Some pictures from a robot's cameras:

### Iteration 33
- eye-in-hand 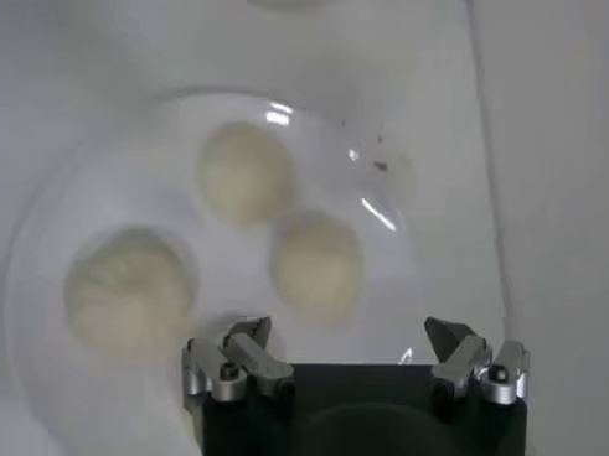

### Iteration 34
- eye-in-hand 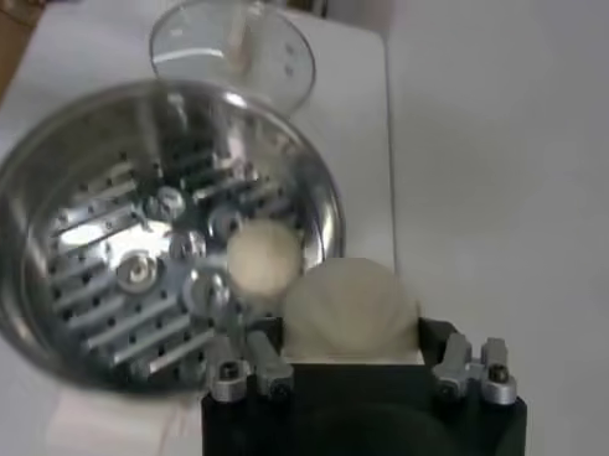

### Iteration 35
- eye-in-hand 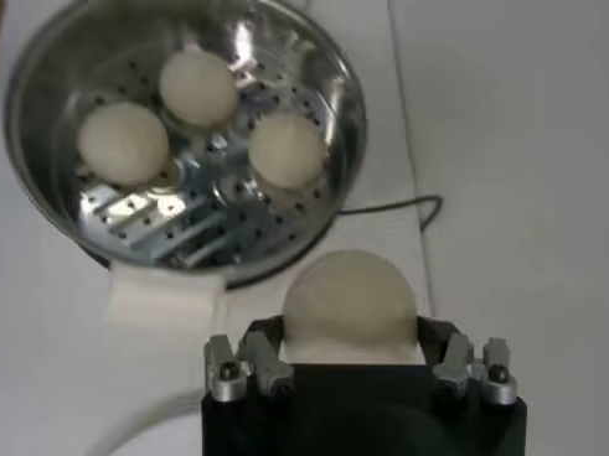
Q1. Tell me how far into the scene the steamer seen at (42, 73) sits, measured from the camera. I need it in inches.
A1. 14.5 inches.

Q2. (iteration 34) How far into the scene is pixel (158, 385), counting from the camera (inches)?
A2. 14.5 inches.

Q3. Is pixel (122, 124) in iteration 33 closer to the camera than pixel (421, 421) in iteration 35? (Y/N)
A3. N.

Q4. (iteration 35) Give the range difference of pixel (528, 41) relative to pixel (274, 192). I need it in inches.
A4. 9.3 inches.

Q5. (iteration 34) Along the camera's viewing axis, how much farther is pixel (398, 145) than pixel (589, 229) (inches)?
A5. 16.9 inches.

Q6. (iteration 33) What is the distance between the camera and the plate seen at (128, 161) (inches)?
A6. 12.4 inches.

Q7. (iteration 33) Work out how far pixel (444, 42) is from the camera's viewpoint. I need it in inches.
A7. 18.9 inches.

